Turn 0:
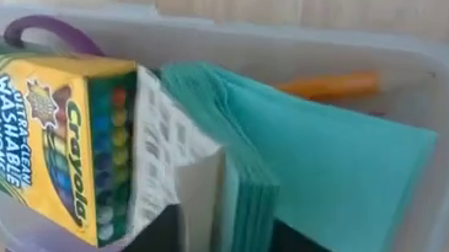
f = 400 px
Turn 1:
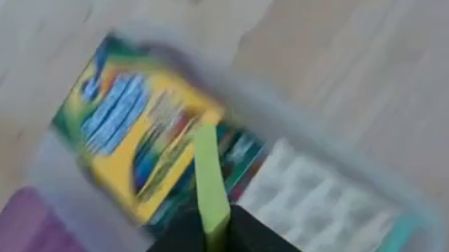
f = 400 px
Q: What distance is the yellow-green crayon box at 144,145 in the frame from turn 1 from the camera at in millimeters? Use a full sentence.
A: The yellow-green crayon box at 144,145 in the frame from turn 1 is at a depth of 217 mm.
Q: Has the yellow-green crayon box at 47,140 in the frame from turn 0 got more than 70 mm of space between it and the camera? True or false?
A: true
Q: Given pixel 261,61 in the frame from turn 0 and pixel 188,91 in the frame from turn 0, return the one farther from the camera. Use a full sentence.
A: Given pixel 261,61 in the frame from turn 0 and pixel 188,91 in the frame from turn 0, the farther one from the lens is pixel 261,61 in the frame from turn 0.
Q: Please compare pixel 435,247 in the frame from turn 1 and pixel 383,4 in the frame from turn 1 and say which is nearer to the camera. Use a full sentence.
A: For pixel 435,247 in the frame from turn 1 versus pixel 383,4 in the frame from turn 1, closer to the camera is pixel 435,247 in the frame from turn 1.
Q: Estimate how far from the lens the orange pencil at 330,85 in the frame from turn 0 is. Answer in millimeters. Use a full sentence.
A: The distance from the camera to the orange pencil at 330,85 in the frame from turn 0 is 140 mm.
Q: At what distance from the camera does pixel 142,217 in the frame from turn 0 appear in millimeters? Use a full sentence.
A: The depth of pixel 142,217 in the frame from turn 0 is 147 mm.
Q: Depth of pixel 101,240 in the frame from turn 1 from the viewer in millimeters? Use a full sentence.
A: Looking through the camera, pixel 101,240 in the frame from turn 1 is about 219 mm away.
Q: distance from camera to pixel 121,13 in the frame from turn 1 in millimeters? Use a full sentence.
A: The image puts pixel 121,13 in the frame from turn 1 at a depth of 307 mm.
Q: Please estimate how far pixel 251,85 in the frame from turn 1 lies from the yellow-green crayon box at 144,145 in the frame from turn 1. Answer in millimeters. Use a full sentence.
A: Measured point to point, pixel 251,85 in the frame from turn 1 and the yellow-green crayon box at 144,145 in the frame from turn 1 are 82 mm apart.
